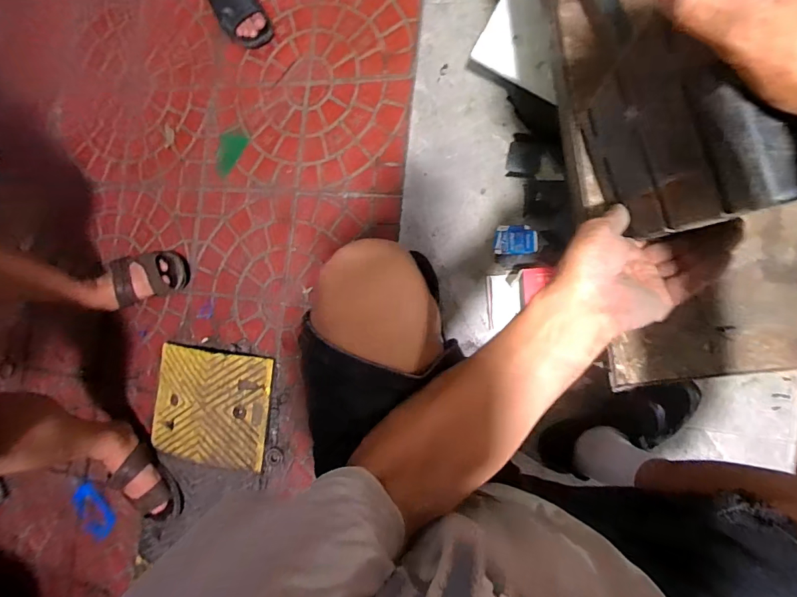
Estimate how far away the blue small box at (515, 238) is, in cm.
82.6
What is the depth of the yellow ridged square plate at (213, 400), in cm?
95.0
